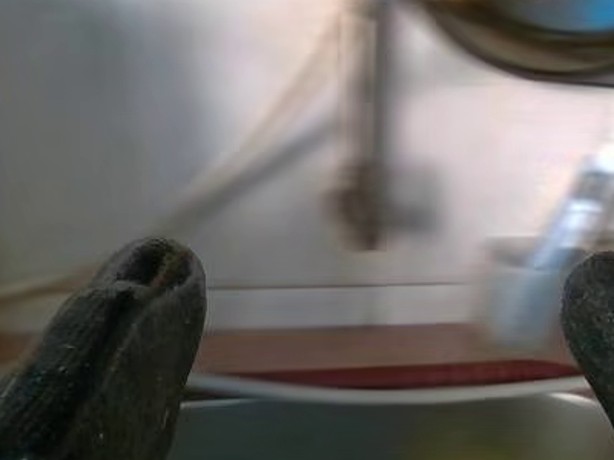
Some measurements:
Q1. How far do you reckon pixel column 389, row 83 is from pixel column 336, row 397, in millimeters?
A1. roughly 237mm

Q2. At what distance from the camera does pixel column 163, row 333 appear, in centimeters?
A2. roughly 8.4cm

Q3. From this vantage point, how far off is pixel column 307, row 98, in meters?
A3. roughly 0.462m

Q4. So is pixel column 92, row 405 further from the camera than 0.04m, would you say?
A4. yes

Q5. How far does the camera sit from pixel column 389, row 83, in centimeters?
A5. roughly 46.4cm

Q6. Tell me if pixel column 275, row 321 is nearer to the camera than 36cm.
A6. no

